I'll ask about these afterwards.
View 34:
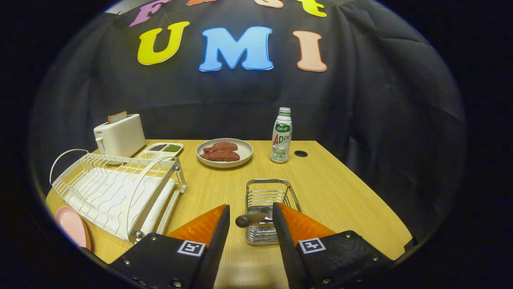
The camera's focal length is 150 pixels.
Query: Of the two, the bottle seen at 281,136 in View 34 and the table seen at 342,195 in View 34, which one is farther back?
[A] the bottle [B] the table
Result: [A] the bottle
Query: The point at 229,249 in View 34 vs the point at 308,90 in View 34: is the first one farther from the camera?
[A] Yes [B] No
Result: [B] No
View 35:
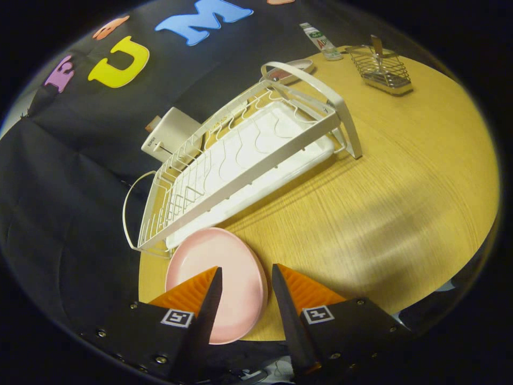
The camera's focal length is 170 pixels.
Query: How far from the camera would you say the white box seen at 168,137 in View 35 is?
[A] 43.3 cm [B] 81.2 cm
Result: [A] 43.3 cm
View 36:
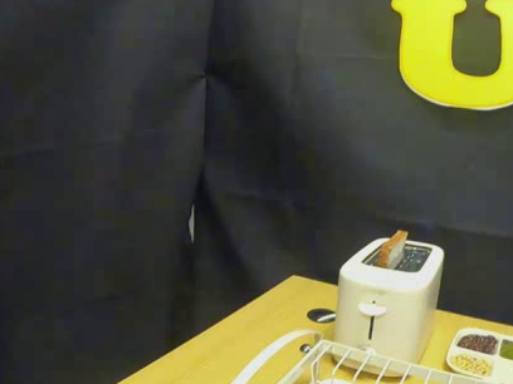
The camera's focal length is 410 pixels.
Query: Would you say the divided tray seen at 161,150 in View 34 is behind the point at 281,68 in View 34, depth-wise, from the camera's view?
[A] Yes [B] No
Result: [B] No
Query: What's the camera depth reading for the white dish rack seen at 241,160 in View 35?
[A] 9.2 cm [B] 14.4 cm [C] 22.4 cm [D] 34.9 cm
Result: [D] 34.9 cm
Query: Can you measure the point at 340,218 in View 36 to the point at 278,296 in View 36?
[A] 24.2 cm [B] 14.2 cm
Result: [A] 24.2 cm
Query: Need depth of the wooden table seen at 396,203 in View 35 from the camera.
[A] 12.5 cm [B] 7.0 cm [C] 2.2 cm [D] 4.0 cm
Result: [A] 12.5 cm
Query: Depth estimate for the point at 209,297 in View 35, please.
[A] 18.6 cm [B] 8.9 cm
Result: [B] 8.9 cm
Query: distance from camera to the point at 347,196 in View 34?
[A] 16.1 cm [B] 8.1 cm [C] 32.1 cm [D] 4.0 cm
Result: [C] 32.1 cm
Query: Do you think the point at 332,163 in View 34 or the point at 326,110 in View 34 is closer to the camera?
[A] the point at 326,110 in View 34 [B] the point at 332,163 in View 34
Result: [B] the point at 332,163 in View 34
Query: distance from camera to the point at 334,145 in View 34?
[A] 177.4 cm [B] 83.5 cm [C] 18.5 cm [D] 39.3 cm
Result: [B] 83.5 cm
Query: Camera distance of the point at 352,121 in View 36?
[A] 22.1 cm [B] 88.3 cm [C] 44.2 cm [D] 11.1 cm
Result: [B] 88.3 cm
